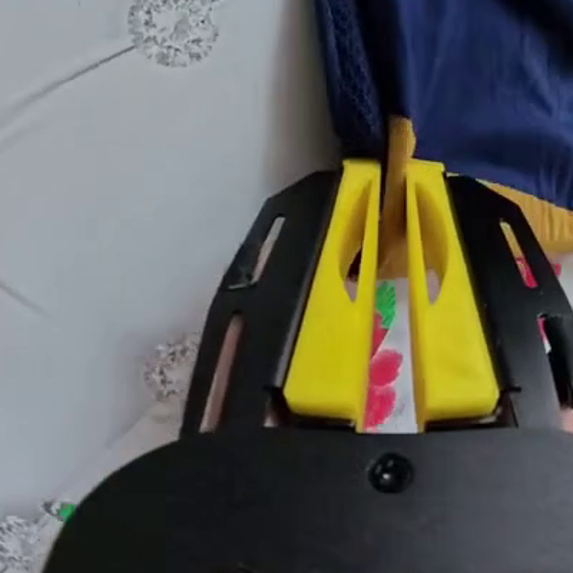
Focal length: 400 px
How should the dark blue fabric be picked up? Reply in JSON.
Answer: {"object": "dark blue fabric", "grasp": "pinch a fold or edge between the fingers", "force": "gentle but firm", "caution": "lift slowly and avoid snagging the cloth"}
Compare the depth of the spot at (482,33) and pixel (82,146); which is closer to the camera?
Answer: Pixel (82,146).
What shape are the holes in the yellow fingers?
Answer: Elongated teardrop or oval
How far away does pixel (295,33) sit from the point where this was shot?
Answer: Approximately 6 inches.
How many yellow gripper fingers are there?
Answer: Two
